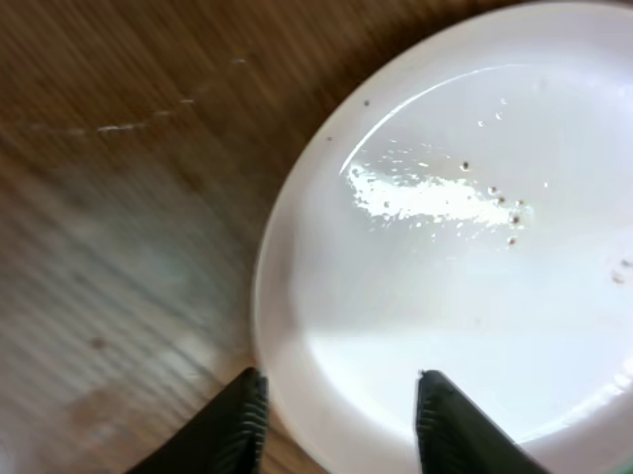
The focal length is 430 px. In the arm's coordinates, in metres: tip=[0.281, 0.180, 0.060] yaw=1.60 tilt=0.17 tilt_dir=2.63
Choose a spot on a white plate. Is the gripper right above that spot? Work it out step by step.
White plate: pixel (570, 98)
Spot straight below the gripper: (323, 275)
Gap right in the picture ≈ 0.083 m
Gap up in the picture ≈ 0.064 m
Picture right, in the arm's axes = (cos(yaw), sin(yaw)) = (cos(1.60), sin(1.60)) = (-0.029, 1.000)
Picture up, in the arm's axes = (-sin(yaw), cos(yaw)) = (-1.000, -0.029)
Move = gap right × picture right + gap up × picture up = 0.083 × (-0.029, 1.000) + 0.064 × (-1.000, -0.029) = (-0.066, 0.081) m
New position = tip + move = (0.281, 0.180) + (-0.066, 0.081) = (0.215, 0.261) m
Distance to move = √((-0.066)² + 0.081²) = 0.104 m
Lined up (within 0.02 m)? 0.104 ≥ 0.02, so no
